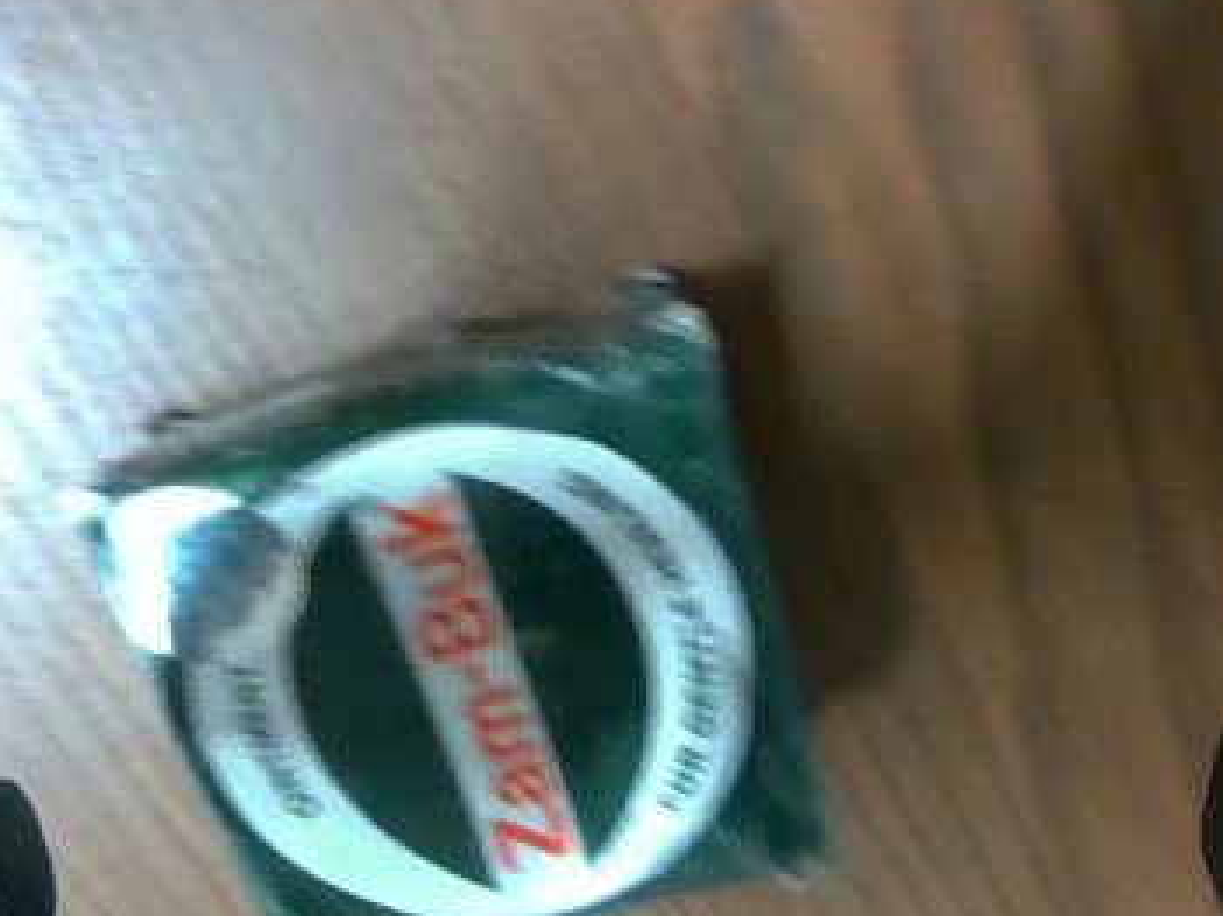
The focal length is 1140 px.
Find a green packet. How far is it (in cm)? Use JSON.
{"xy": [442, 596], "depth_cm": 10.9}
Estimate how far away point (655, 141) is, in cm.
12.5
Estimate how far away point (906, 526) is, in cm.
14.0
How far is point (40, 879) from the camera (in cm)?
9.0
